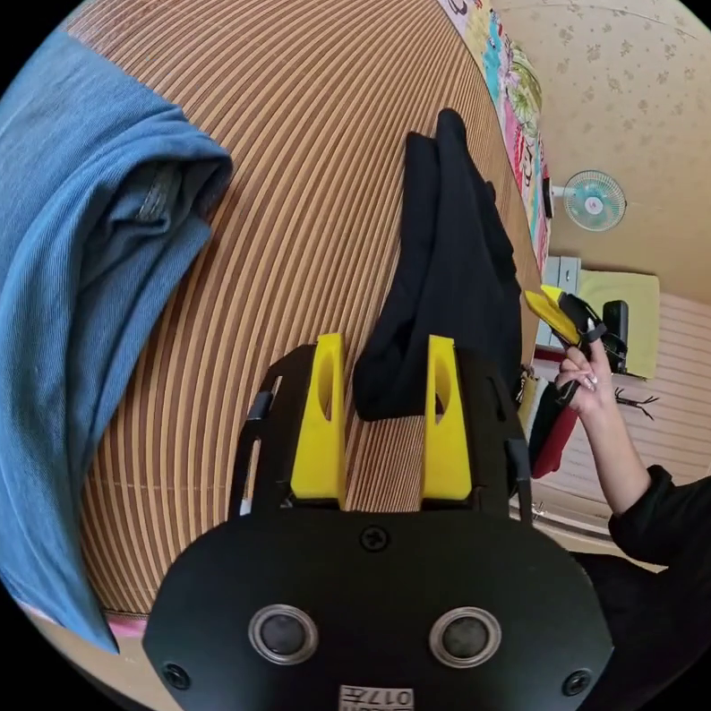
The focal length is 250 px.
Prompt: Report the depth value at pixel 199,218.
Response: From the viewpoint of this photo, pixel 199,218 is 12.2 centimetres away.

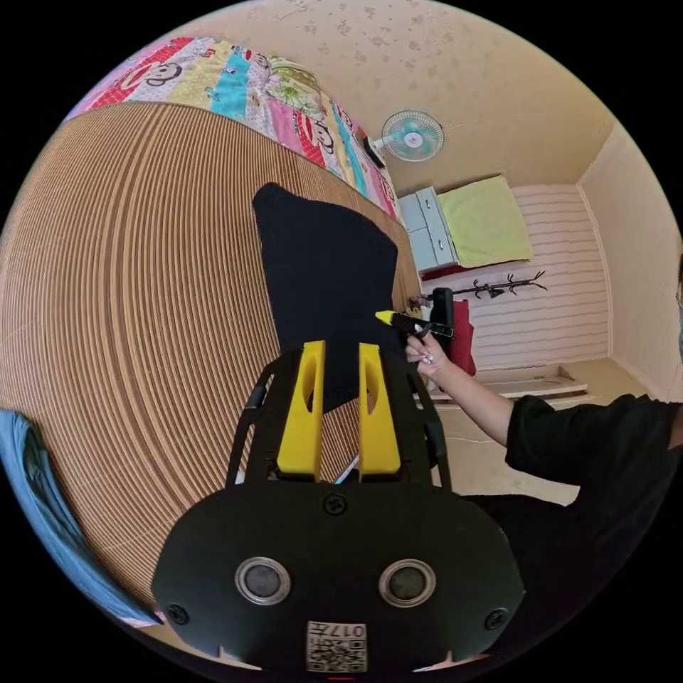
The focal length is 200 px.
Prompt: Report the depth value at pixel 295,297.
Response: From the viewpoint of this photo, pixel 295,297 is 33.5 centimetres away.

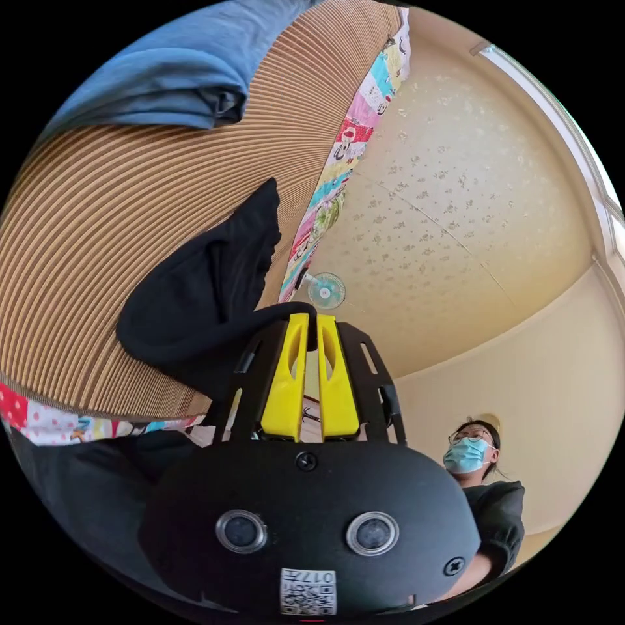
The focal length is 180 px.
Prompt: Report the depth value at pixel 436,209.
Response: From the viewpoint of this photo, pixel 436,209 is 114.3 centimetres away.

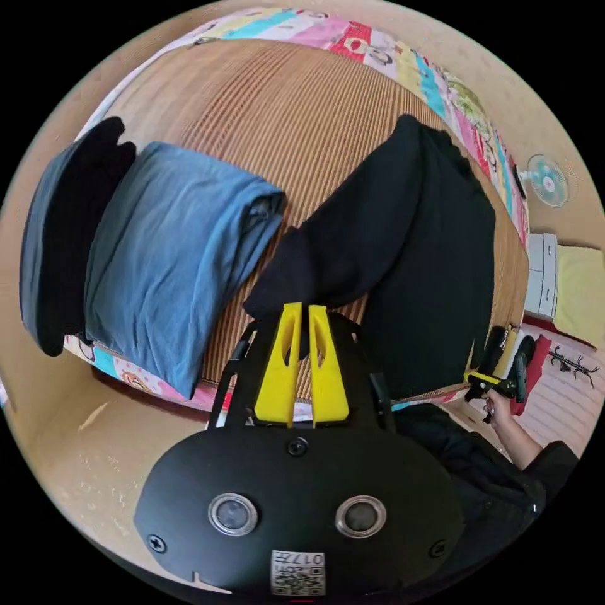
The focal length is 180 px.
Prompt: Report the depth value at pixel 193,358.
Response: From the viewpoint of this photo, pixel 193,358 is 24.9 centimetres away.

